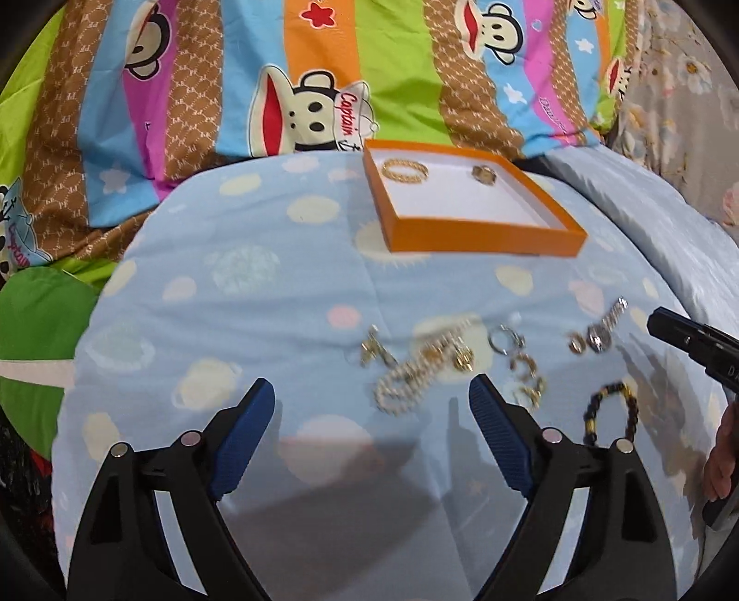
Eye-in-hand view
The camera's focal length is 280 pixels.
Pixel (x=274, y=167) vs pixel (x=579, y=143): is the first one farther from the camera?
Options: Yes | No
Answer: No
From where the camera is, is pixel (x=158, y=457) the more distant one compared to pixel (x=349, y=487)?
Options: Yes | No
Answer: No
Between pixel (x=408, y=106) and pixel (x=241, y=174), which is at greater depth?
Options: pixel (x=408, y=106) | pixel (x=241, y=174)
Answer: pixel (x=408, y=106)
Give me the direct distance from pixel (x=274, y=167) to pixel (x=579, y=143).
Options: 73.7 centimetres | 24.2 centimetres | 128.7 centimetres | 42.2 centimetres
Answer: 73.7 centimetres
